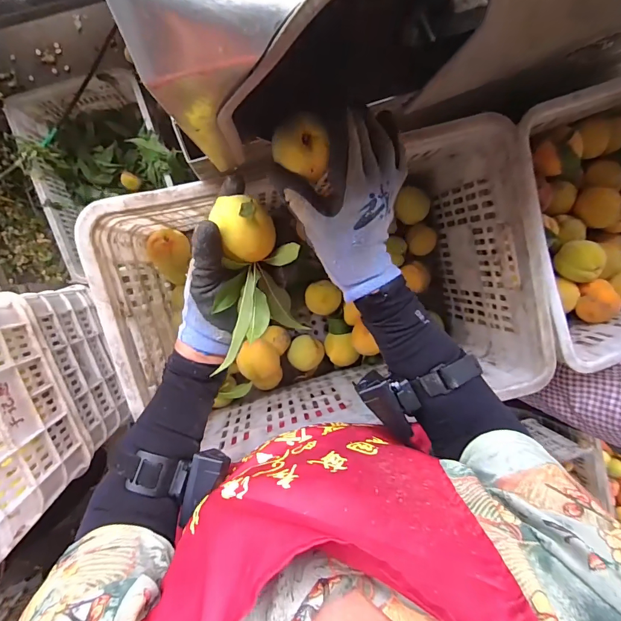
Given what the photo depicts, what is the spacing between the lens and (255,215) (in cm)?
35.5

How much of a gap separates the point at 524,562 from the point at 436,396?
0.542 ft

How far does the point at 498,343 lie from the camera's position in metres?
0.62

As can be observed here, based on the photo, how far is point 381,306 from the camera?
1.185 feet

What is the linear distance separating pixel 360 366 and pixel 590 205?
476 millimetres

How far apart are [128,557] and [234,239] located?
26.3 centimetres

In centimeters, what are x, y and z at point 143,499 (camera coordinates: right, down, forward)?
(-15.7, 17.8, 36.3)

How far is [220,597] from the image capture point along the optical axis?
0.20m

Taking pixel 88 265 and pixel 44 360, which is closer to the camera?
pixel 88 265

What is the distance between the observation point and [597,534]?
0.787ft

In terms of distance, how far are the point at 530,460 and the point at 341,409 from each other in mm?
281

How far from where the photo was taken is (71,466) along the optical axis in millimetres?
695

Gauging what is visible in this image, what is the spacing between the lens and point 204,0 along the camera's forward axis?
0.15 meters

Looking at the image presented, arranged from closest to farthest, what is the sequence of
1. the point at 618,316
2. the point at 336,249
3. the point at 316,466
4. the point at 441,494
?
the point at 441,494 < the point at 316,466 < the point at 336,249 < the point at 618,316

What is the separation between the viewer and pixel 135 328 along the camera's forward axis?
1.650 ft

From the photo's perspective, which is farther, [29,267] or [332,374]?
[29,267]

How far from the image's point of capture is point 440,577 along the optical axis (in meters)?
0.21

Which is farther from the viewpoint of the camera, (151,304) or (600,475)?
(600,475)

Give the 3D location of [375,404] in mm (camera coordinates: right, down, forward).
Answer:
(63, 90, 373)

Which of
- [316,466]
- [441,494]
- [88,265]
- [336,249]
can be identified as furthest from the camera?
[88,265]

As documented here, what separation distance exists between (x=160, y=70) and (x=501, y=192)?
46.6 centimetres

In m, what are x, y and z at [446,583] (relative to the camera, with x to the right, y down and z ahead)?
(0.073, 0.146, 0.207)

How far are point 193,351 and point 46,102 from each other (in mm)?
1197
